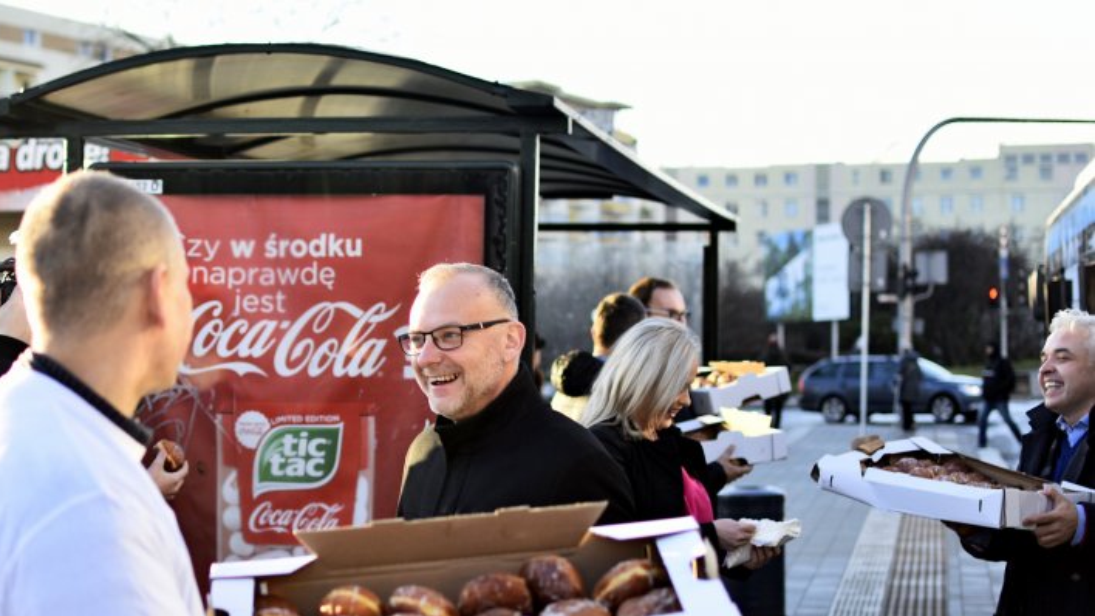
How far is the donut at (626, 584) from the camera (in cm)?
273.6
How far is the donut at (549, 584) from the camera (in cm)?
280.3
